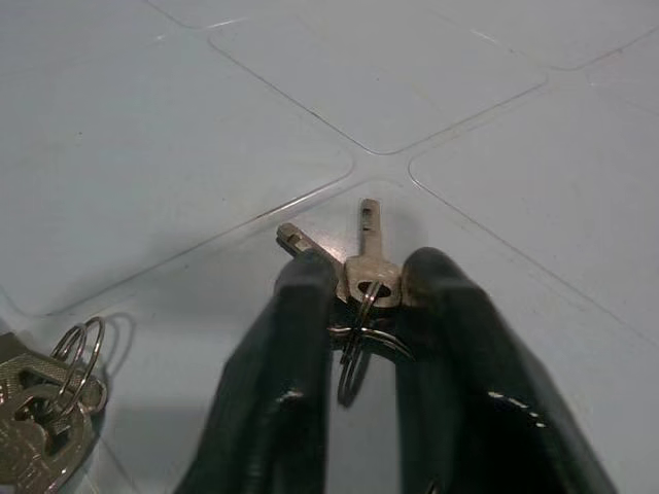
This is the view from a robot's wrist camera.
the keys at pixel column 363, row 278 depth: 5 inches
the spot at pixel column 233, row 191 vs the spot at pixel column 428, row 75 closest: the spot at pixel column 233, row 191
the spot at pixel column 35, row 358 camera distance: 4 inches
